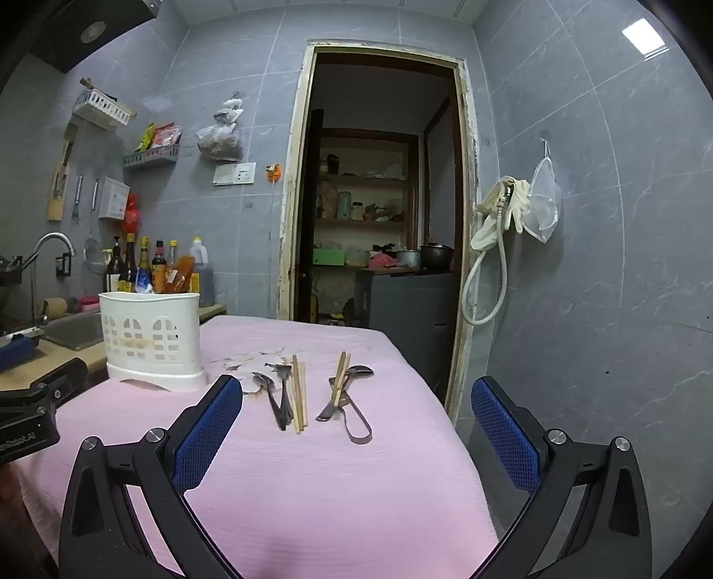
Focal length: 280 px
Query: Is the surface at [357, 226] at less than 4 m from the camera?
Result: Yes
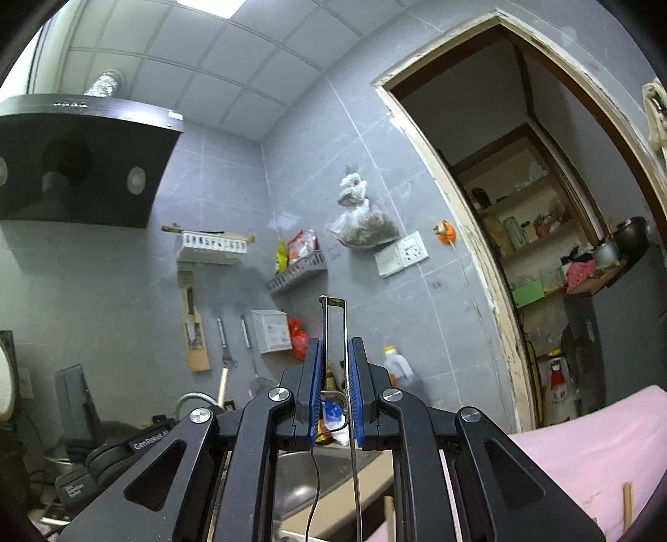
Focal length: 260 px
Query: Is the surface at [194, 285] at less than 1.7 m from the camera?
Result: Yes
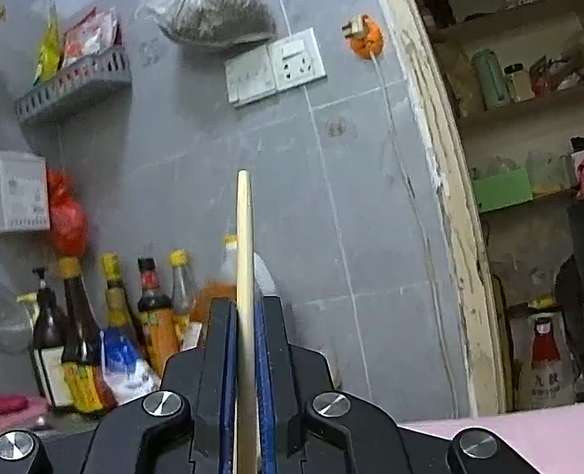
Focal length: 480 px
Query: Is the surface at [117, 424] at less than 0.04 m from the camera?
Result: No
